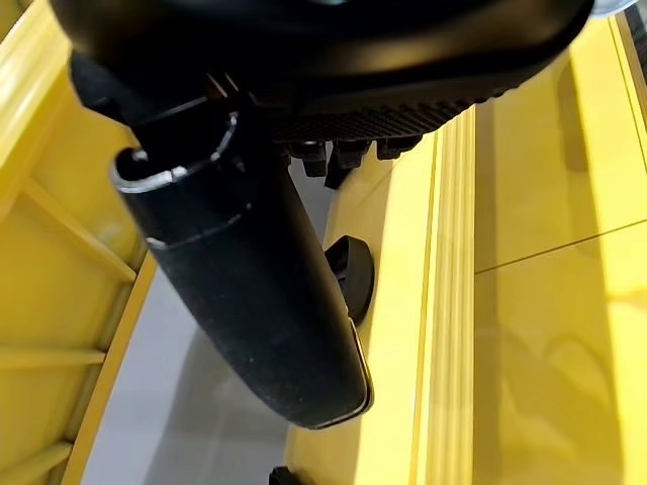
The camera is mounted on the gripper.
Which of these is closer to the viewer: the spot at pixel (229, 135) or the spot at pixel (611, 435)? In this photo, of the spot at pixel (229, 135) and the spot at pixel (611, 435), the one closer to the camera is the spot at pixel (229, 135).
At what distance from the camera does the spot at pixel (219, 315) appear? The spot at pixel (219, 315) lies at roughly 2.5 inches from the camera.
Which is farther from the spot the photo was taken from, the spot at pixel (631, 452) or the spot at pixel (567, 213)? Checking the spot at pixel (631, 452) against the spot at pixel (567, 213), the farther from the camera turns out to be the spot at pixel (567, 213).
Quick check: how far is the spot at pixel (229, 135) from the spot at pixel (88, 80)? Measured in 3D, the distance from the spot at pixel (229, 135) to the spot at pixel (88, 80) is 0.9 inches.
